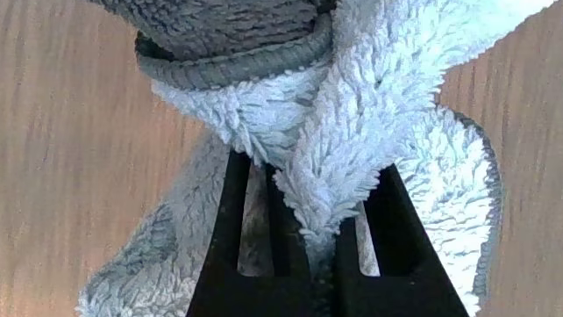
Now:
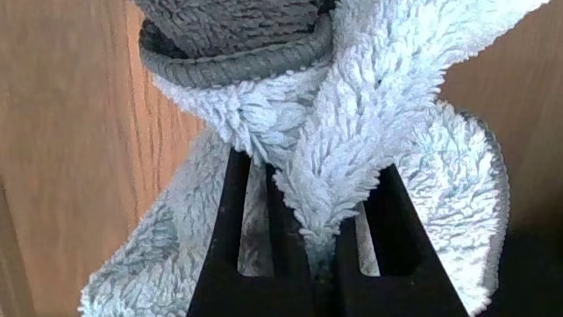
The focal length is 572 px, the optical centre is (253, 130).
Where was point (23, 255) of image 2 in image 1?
out of view
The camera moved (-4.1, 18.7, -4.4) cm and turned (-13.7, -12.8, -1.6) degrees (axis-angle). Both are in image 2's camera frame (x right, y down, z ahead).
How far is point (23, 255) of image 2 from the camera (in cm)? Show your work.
Match in image 1: out of view, so can't triangulate
Depth ≈ 64.8 cm
